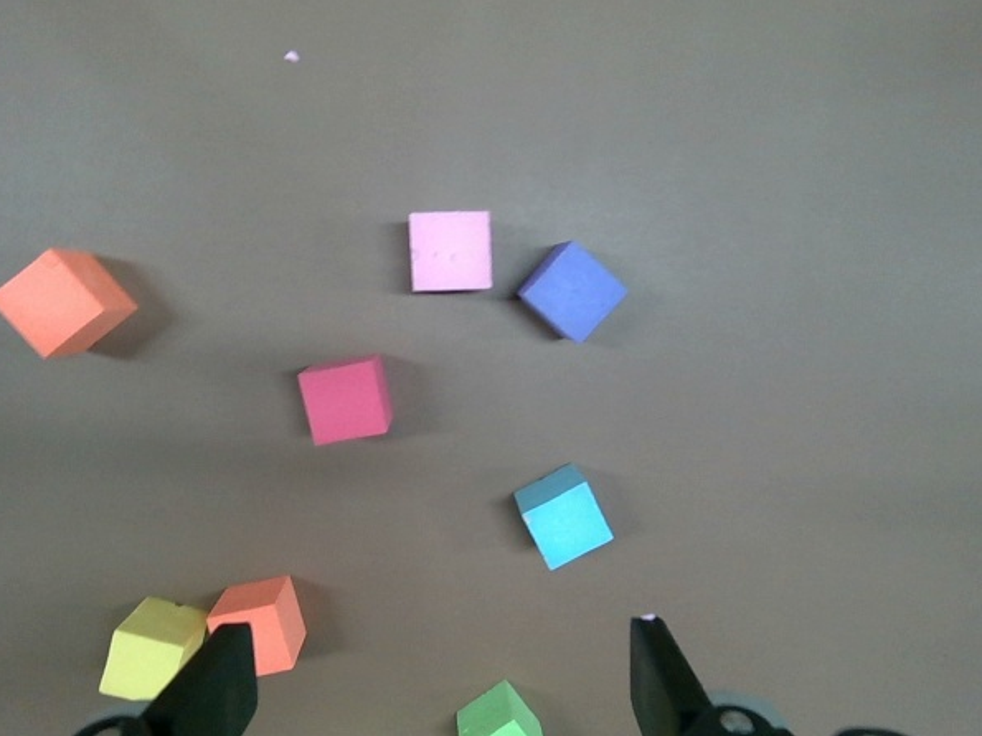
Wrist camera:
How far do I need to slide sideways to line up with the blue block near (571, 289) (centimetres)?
It's 8.2 centimetres to the right.

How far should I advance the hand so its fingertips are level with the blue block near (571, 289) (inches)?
Roughly 14.0 inches ahead of the tips.

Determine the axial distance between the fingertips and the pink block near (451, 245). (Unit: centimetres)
34.9 centimetres more.

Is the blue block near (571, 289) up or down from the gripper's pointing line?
Move the gripper up.

